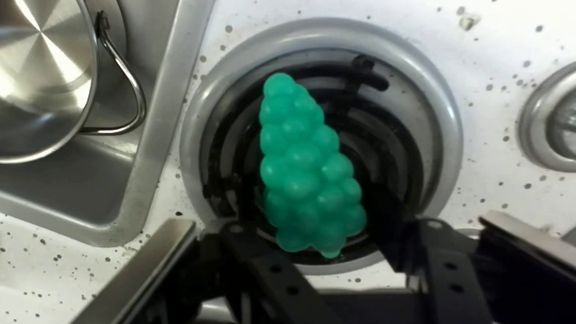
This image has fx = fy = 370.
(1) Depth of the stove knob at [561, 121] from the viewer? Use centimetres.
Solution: Approx. 16.1 centimetres
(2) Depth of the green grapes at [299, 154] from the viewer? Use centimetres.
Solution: Approx. 14.2 centimetres
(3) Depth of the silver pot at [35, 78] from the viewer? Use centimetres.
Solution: Approx. 21.5 centimetres
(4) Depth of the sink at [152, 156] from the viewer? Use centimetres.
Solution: Approx. 19.5 centimetres
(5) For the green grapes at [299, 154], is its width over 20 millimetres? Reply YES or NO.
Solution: YES
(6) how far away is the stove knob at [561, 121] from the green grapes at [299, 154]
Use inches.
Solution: Approx. 4.7 inches
